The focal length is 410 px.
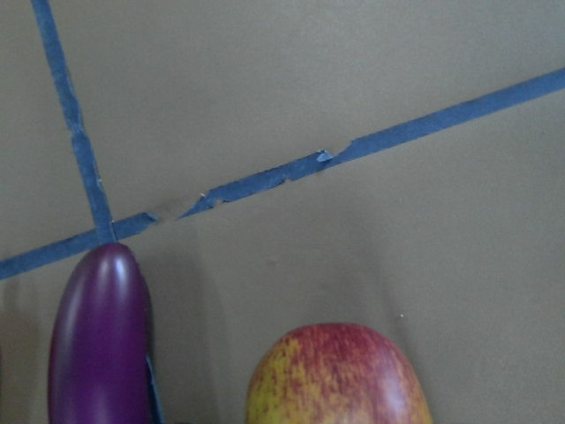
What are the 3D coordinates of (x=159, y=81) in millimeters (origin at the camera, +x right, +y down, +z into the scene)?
(-69, -71, 225)

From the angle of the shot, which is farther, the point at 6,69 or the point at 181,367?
the point at 6,69

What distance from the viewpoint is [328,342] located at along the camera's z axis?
0.15m

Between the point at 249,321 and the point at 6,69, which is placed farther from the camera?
the point at 6,69

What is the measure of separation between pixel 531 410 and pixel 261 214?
16.3 cm

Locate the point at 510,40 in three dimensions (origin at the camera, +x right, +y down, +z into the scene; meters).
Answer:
(0.119, -0.089, 0.212)

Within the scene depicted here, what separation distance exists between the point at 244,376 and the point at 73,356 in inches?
3.18

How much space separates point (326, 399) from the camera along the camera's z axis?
14.0 centimetres

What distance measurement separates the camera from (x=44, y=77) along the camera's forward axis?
0.23m

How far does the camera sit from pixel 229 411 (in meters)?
0.21

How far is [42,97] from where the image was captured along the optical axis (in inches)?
9.04

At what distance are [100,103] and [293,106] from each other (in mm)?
108

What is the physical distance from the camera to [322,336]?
15.7cm

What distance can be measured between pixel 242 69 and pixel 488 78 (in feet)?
0.42

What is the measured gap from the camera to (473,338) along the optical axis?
0.20 metres

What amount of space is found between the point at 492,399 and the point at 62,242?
235 mm

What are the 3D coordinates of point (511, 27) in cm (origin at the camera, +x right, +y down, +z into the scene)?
(11.9, -9.6, 21.3)

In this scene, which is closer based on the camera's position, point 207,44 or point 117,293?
point 117,293

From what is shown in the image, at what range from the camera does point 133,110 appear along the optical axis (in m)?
0.23

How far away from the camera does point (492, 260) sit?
0.20 metres

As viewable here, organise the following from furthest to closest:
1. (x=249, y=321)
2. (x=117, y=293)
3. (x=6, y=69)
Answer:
(x=6, y=69) > (x=249, y=321) > (x=117, y=293)

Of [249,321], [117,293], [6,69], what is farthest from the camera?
[6,69]

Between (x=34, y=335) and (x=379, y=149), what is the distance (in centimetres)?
20.8
